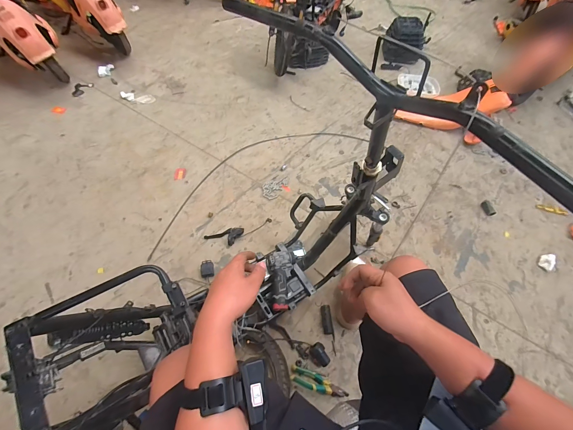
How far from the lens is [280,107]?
164.4cm

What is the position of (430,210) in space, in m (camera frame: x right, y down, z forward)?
(0.702, -0.021, 1.274)

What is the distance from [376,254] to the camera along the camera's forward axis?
111.7 cm

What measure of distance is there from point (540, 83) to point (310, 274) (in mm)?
1933

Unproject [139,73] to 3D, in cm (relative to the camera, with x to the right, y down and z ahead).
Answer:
(-99.4, -96.1, 177.1)

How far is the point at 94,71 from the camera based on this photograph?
1750 millimetres

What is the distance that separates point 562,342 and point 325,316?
89.3 centimetres

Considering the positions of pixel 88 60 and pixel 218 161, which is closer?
pixel 218 161

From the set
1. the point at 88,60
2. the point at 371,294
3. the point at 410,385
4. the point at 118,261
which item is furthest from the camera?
the point at 88,60

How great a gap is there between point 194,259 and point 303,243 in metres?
0.453

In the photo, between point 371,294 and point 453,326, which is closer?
point 371,294

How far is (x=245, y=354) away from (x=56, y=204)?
107.5 cm

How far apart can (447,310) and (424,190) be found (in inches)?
39.98

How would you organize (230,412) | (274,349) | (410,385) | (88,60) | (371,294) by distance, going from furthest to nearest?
(88,60) > (274,349) > (410,385) > (371,294) > (230,412)

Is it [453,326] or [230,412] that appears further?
[453,326]

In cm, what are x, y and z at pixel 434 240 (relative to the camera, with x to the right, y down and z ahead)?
(67.2, 11.6, 118.1)

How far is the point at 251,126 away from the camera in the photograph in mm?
1525

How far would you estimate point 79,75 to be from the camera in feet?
5.583

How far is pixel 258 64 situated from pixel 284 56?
414mm

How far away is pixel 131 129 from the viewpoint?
1481 mm

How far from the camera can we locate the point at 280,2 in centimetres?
148.7

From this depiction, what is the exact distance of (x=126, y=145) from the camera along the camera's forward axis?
1400mm

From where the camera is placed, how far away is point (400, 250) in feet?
3.714
